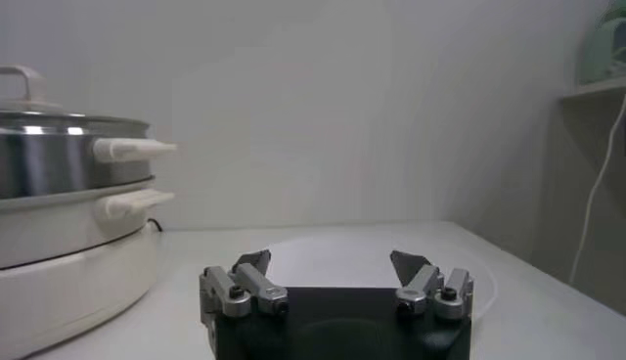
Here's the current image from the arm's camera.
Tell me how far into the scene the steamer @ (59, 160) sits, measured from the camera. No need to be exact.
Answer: around 0.29 m
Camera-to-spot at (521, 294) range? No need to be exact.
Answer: around 0.38 m
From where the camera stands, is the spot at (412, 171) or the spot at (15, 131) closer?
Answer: the spot at (15, 131)
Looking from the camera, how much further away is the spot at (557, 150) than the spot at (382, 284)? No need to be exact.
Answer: around 0.31 m
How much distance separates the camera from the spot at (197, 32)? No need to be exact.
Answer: around 0.68 m
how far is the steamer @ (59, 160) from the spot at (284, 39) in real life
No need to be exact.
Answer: around 0.51 m
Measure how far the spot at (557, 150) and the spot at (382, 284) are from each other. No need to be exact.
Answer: around 0.59 m
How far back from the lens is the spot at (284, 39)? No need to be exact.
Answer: around 0.68 m
